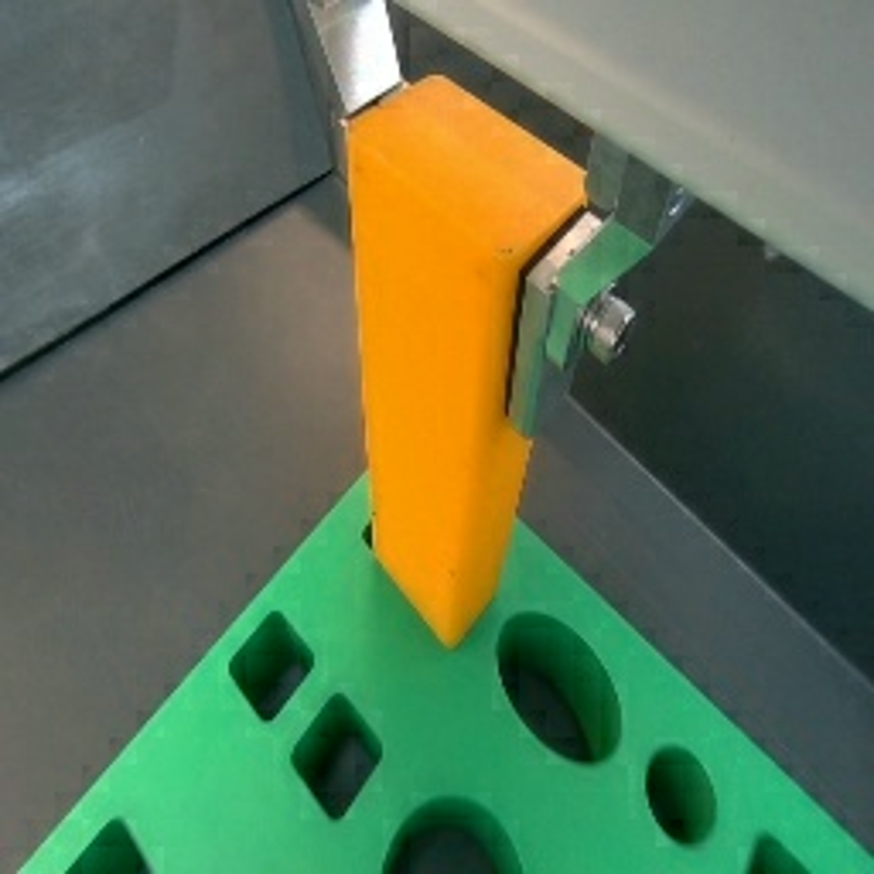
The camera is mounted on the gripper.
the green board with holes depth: 22.5 centimeters
